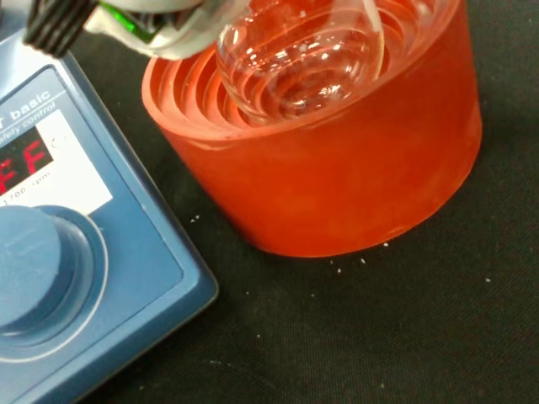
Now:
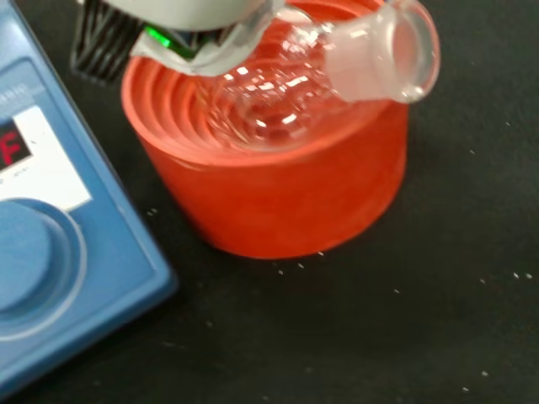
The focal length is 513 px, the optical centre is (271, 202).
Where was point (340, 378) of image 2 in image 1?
[421, 392]
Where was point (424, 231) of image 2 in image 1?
[514, 204]
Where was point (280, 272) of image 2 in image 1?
[339, 271]
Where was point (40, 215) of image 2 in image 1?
[54, 218]
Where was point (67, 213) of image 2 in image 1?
[87, 215]
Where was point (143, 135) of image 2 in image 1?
[161, 123]
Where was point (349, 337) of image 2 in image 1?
[428, 340]
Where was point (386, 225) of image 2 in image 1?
[464, 203]
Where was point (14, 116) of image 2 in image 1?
[36, 124]
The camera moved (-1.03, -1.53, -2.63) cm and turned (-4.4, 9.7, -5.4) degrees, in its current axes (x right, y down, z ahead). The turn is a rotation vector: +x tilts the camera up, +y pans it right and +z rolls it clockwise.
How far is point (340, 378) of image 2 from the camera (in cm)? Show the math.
Same point in image 1: (421, 392)
Lens distortion: small
Without the rotation = (421, 392) rotated by (4.4, -9.7, 5.4) degrees = (312, 352)
Parallax in x = 312 - 340 = -28 px
Pixels from centre = 312 - 271 = 41 px
Depth = (focal length × move right - pixels from centre × move ahead) / parallax = (513 × (-1.03) - 41 × (-2.63)) / (-28) = (-528.39 - (-107.83)) / (-28) = -420.56 / (-28) = 15.0 cm
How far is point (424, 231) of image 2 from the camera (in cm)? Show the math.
Same point in image 1: (514, 204)
Lens distortion: small
Without the rotation = (514, 204) rotated by (4.4, -9.7, 5.4) degrees = (416, 183)
Parallax in y = 183 - 231 = -48 px
Pixels from centre = 183 - 202 = -19 px
Depth = (focal length × move down - pixels from centre × move ahead) / parallax = (513 × (-1.53) - (-19) × (-2.63)) / (-48) = (-784.89 - 49.97) / (-48) = -834.86 / (-48) = 17.4 cm
